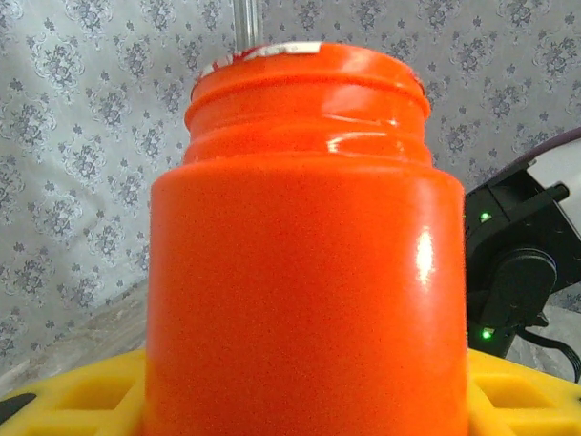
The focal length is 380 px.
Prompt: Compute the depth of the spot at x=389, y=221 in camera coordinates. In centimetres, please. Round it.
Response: 4

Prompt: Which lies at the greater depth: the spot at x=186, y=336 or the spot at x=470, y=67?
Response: spot at x=470, y=67

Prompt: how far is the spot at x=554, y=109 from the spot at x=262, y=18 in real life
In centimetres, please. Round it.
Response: 54

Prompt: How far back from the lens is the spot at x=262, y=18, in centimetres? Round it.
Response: 74

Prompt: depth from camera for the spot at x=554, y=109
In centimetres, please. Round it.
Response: 54

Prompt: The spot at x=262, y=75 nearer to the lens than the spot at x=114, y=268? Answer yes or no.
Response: yes

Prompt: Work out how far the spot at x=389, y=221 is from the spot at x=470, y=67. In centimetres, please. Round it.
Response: 65

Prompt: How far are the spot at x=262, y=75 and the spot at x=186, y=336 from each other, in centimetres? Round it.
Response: 4

